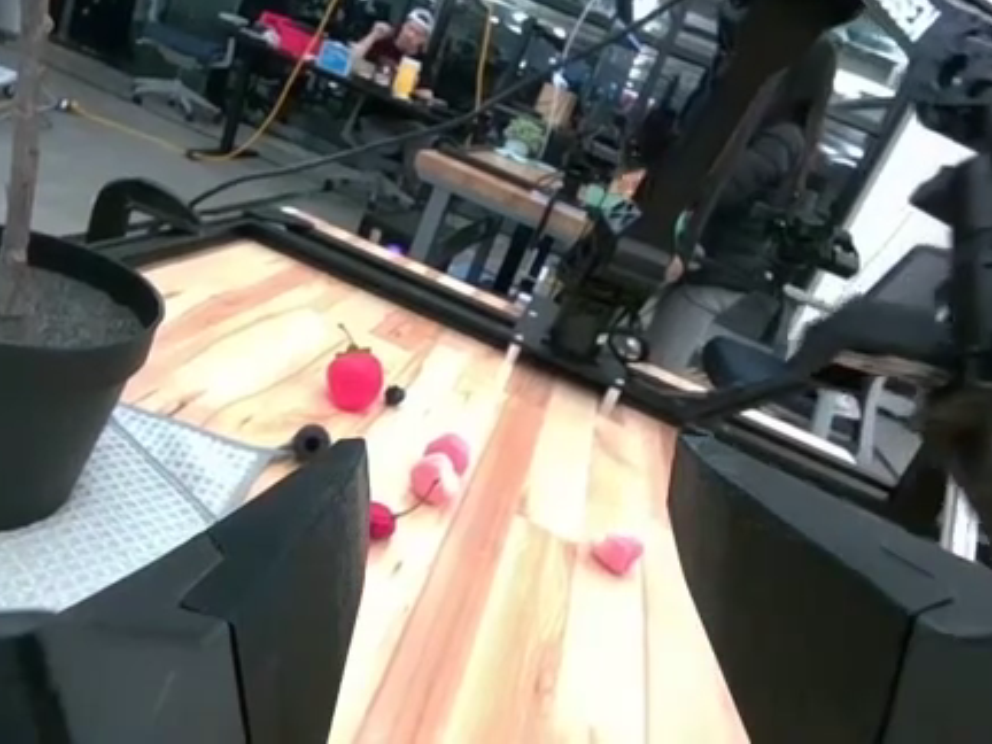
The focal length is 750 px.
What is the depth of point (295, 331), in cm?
62.0
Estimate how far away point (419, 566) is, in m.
0.40
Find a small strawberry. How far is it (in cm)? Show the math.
Pixel: (354, 373)
Edges: (344, 410), (364, 349)
Size in pixels = sqrt((364 - 344)**2 + (410 - 349)**2) = 64 px
Actual size ~ 4.6 cm
Depth = focal length * actual size / size in pixels = 750 * 4.6 / 64 = 53.9 cm
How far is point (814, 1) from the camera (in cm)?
57.0
